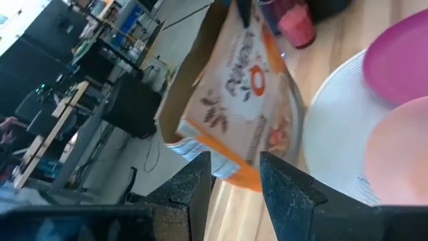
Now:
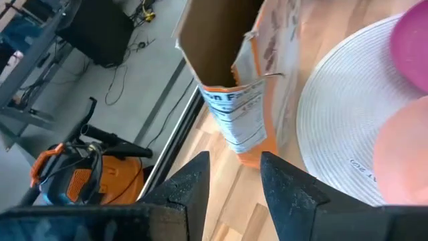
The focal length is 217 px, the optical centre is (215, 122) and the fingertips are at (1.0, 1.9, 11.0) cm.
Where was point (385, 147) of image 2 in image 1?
[376, 155]
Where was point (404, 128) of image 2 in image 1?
[388, 137]
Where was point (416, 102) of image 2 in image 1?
[392, 112]
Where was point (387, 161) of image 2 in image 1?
[384, 170]
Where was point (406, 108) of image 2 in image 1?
[385, 118]
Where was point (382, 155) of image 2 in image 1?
[375, 164]
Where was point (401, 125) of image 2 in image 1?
[385, 133]
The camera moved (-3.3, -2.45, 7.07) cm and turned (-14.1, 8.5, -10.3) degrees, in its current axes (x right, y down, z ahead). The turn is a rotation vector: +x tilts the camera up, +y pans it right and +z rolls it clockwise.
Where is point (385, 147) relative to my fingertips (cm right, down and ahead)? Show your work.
Match in image 1: (376, 155)
Lens distortion: small
Corrected for the turn = (376, 155) rotated by (14.1, -8.5, 10.3) degrees = (325, 124)
Shift in x = 325 - 385 = -60 px
Pixels from centre = 325 - 215 = 110 px
Depth = (focal length * move right - pixels from centre * move ahead) / shift = (217 * (-3.3) - 110 * 7.07) / (-60) = (-716.1 - 777.7) / (-60) = -1493.8 / (-60) = 24.9 cm
Right of the camera ~ 19.7 cm
Down from the camera ~ 2.9 cm
Offset = (right, down, depth) - fingertips = (19.7, 2.9, 24.9) - (1.0, 1.9, 11.0) = (18.7, 1.0, 13.9) cm
Would closing now pinch that exact spot? no
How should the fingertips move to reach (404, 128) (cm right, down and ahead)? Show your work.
Match in image 1: (388, 137)
Lens distortion: small
Corrected for the turn = (388, 137) rotated by (14.1, -8.5, 10.3) degrees = (340, 110)
Shift in x = 340 - 404 = -64 px
Pixels from centre = 340 - 215 = 125 px
Depth = (focal length * move right - pixels from centre * move ahead) / shift = (217 * (-3.3) - 125 * 7.07) / (-64) = (-716.1 - 883.75) / (-64) = -1599.85 / (-64) = 25.0 cm
Right of the camera ~ 22.1 cm
Down from the camera ~ 0.7 cm
Offset = (right, down, depth) - fingertips = (22.1, 0.7, 25.0) - (1.0, 1.9, 11.0) = (21.1, -1.2, 14.0) cm
Would closing now pinch that exact spot? no
